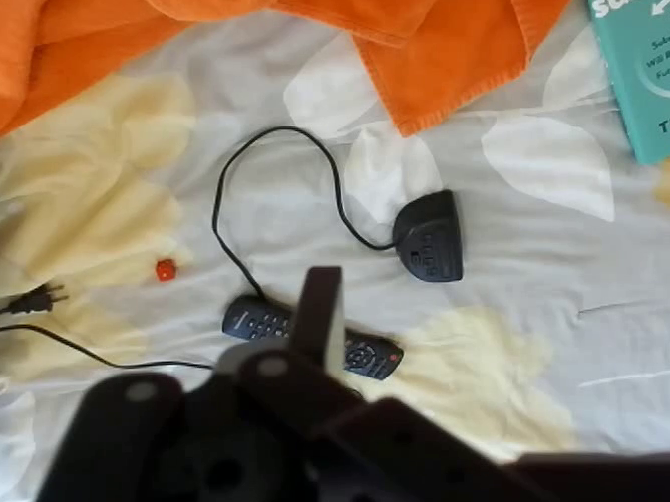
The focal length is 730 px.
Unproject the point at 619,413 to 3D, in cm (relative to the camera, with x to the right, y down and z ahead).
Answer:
(39.8, 22.8, 100.3)

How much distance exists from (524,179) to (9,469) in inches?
26.15

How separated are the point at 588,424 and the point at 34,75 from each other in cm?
82.1

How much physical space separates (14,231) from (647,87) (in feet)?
1.969

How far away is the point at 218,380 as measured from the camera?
122 millimetres

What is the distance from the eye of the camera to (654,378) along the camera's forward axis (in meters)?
0.969

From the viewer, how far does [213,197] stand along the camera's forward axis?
27.31 inches

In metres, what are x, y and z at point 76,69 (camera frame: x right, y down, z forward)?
(-0.197, -0.141, 0.575)

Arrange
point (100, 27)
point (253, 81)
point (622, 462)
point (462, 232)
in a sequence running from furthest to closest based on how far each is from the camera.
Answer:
point (462, 232) → point (253, 81) → point (100, 27) → point (622, 462)

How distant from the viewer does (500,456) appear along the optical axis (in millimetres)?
1020

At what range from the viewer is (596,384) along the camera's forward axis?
95.8cm

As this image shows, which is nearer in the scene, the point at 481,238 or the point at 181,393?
the point at 181,393

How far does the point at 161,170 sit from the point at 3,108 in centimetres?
14.2

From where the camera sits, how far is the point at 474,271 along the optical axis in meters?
0.806

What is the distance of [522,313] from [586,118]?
10.33 inches

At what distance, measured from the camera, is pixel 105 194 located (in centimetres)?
68.2

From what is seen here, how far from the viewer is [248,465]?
119mm

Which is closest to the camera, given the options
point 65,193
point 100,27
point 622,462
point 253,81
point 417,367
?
point 622,462

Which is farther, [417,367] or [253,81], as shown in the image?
[417,367]

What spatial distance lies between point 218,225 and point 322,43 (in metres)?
0.211

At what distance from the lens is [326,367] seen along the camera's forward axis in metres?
0.127

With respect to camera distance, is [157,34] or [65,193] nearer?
[157,34]

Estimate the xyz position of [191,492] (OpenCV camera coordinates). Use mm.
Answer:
(-22, 37, 116)
